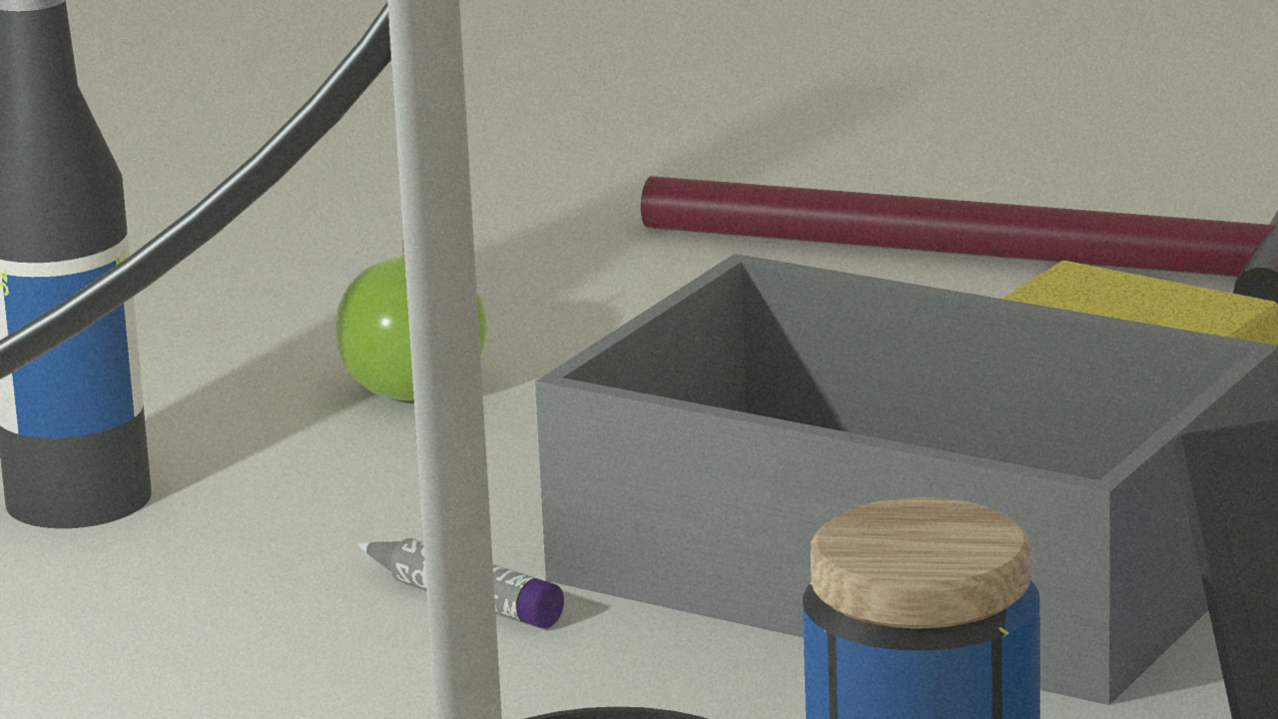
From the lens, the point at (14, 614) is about 1.58 m away.
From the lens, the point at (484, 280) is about 1.90 m away.
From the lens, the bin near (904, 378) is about 1.64 m away.
